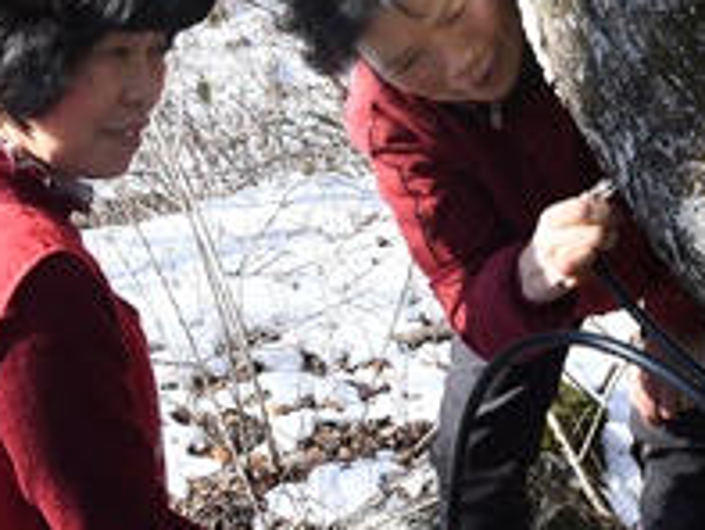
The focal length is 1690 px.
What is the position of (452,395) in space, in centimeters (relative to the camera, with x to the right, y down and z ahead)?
(19, 24, 317)

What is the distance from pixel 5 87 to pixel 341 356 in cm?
366

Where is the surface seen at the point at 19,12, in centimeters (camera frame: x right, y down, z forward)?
(-37, -28, 201)

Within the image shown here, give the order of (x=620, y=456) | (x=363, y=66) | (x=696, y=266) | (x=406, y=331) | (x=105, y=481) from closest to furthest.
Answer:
(x=105, y=481) → (x=696, y=266) → (x=363, y=66) → (x=620, y=456) → (x=406, y=331)

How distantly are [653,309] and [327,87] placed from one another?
456cm

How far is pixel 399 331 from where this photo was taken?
5.74 meters

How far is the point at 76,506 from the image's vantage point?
1.92 m

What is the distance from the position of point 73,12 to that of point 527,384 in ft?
4.23

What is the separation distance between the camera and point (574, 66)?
2.35 meters

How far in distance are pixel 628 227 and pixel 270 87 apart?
415cm

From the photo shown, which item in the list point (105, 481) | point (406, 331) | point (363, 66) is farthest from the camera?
point (406, 331)

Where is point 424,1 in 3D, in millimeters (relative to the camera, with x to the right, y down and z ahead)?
(109, -392, 2573)

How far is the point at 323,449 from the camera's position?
4.94 metres

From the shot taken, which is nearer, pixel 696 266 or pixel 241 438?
pixel 696 266

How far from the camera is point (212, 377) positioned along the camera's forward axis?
194 inches

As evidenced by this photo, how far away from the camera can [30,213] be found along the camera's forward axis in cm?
198

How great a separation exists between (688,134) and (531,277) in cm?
42

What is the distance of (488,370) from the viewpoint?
7.12 ft

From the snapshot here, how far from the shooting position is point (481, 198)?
287 centimetres

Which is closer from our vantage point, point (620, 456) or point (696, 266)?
point (696, 266)

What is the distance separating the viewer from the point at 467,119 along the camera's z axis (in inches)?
110

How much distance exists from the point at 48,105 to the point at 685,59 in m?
0.81
